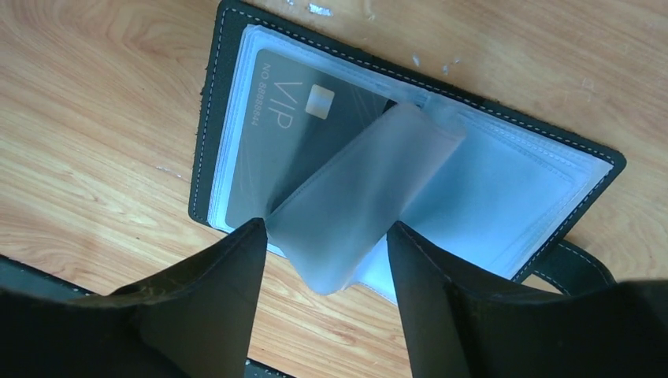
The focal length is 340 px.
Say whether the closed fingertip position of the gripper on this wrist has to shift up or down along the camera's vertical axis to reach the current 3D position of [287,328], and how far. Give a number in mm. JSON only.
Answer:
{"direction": "down", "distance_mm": 68}

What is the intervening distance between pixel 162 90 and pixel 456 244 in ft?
0.463

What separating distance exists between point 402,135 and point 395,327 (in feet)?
0.393

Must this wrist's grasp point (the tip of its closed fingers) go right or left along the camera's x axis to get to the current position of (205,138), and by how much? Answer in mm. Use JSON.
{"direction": "left", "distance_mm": 48}

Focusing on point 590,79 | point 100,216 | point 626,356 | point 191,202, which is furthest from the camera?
point 100,216

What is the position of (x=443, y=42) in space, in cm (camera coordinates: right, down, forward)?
(3.9, -5.0, 11.6)

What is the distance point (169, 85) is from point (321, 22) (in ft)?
0.227

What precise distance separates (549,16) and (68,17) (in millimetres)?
177

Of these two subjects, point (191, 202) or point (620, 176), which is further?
point (191, 202)

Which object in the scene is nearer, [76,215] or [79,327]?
[79,327]

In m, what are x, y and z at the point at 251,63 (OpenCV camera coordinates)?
(-0.029, -0.046, 0.124)

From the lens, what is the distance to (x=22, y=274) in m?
0.220

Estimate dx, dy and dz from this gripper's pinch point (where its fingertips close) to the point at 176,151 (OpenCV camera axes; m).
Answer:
(-0.066, -0.035, 0.007)

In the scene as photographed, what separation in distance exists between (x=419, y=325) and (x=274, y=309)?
4.61 inches

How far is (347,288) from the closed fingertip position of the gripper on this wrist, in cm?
5.0

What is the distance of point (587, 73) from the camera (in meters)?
0.113

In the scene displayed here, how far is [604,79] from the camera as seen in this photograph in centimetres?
11.3

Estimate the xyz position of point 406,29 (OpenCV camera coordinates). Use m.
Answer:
(0.026, -0.054, 0.116)

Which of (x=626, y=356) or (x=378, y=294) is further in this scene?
(x=378, y=294)

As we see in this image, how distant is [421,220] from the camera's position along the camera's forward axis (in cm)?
14.0

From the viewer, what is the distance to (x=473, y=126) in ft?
0.399

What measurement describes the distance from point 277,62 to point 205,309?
0.282ft

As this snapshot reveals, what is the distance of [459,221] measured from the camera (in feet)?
0.454

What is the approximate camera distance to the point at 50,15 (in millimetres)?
135

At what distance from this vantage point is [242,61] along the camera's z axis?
0.124 m

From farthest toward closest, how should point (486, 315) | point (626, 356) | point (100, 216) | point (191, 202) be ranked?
point (100, 216), point (191, 202), point (486, 315), point (626, 356)

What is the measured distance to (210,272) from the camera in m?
0.087
